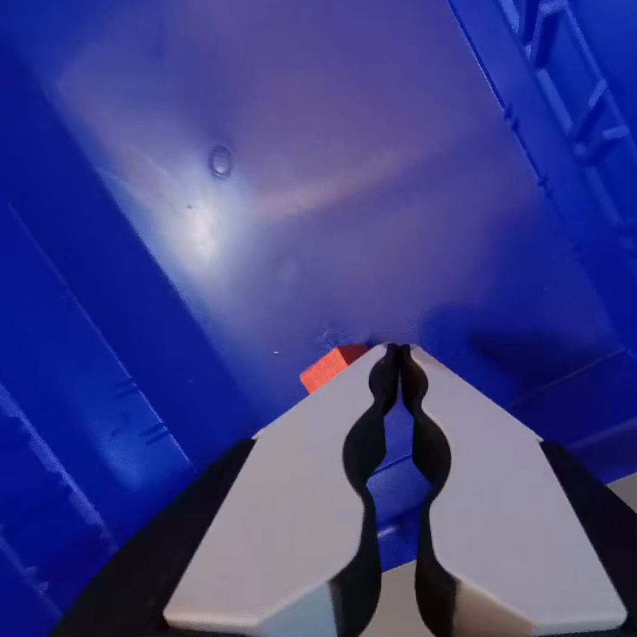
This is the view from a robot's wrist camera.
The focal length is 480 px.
What's the depth to the spot at pixel (494,606) (centimetres)?

Approximately 5.7 cm.

Are the camera and the blue bin located at (263,103) separated by more than 40 cm?

No.

Estimate how far the spot at pixel (624,598) lies from the spot at pixel (127,431) in the physical scene. (in centimetres)

Approximately 19.9 cm.

If I'm looking through this camera, how far away is the spot at pixel (579,92) (centimetres)?

Approximately 9.7 cm.

From the camera, how far is the spot at pixel (404,240) (centimetres)?

Approximately 17.8 cm.

